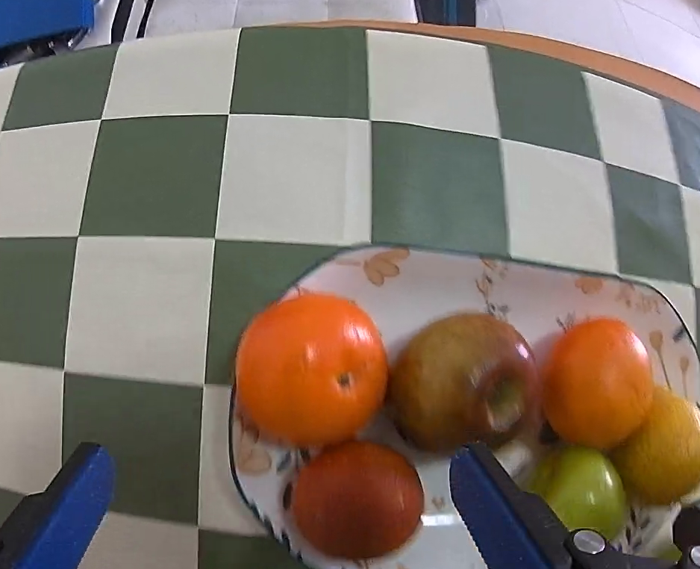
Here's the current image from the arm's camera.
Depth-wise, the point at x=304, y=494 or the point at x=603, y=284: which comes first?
The point at x=304, y=494
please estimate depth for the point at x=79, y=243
Around 8.6 in
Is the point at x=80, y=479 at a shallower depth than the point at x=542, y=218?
Yes
